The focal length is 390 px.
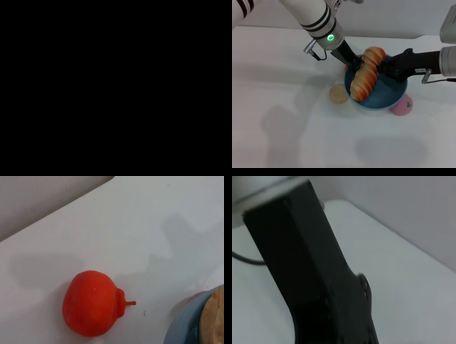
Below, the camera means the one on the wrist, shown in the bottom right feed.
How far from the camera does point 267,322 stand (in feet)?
1.621

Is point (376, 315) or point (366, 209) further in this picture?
point (366, 209)

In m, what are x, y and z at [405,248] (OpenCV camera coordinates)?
(0.097, -0.018, 0.631)

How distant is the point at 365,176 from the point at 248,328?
350 mm

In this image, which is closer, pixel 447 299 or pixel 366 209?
pixel 447 299

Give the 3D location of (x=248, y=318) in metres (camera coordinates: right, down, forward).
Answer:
(-0.124, 0.076, 0.501)

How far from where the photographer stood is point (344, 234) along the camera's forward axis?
67.7 centimetres

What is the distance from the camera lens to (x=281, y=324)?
1.611ft

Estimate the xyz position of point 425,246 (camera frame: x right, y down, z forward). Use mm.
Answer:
(125, -20, 615)

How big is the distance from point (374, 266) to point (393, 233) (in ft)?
0.332

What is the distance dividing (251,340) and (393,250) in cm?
27.3

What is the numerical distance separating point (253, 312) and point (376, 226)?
28.6 cm

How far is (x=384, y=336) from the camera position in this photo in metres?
0.470

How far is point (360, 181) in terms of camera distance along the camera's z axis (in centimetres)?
71.8

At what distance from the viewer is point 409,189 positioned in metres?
0.601

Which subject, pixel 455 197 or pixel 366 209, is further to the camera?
pixel 366 209

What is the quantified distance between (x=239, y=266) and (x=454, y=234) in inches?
12.60

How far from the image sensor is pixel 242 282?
1.862ft

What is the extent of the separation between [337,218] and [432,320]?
30.7cm

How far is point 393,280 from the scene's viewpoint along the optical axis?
0.564 meters

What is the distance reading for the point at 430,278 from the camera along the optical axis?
1.847 ft
